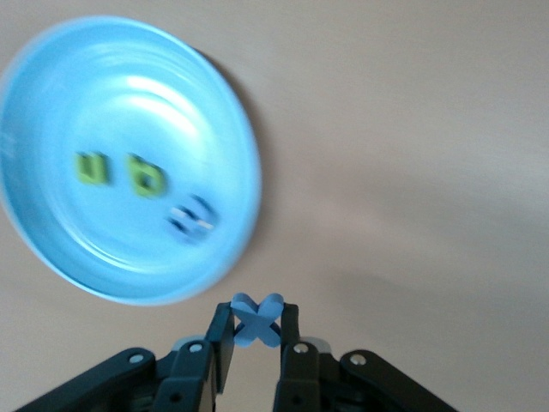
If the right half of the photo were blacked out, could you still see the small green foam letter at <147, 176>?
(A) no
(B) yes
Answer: (B)
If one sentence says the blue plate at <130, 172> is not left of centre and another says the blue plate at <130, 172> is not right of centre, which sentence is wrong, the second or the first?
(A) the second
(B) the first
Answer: (B)
